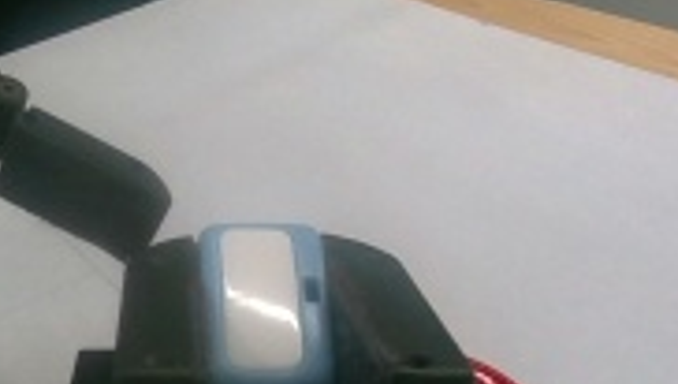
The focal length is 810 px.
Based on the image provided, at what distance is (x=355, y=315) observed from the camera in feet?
0.280

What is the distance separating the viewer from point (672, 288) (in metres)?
0.312

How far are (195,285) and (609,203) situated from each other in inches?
11.61

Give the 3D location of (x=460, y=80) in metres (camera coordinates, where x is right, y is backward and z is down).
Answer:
(0.061, -0.458, -0.059)

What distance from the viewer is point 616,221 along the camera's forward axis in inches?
13.67

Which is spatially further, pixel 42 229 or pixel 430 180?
pixel 430 180

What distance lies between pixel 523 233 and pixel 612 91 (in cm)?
13.4

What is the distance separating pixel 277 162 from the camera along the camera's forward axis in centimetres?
39.2

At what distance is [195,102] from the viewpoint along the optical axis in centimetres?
44.6

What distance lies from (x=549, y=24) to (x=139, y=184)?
16.94 inches

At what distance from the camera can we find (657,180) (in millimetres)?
371

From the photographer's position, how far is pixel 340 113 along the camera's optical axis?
16.95 inches

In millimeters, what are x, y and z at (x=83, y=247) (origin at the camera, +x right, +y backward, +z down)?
(-110, -337, 24)

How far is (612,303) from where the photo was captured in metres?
0.305

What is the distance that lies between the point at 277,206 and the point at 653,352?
15.6 cm

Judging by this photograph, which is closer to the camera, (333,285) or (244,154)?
(333,285)

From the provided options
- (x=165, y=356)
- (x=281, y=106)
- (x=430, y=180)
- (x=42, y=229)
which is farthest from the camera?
(x=281, y=106)
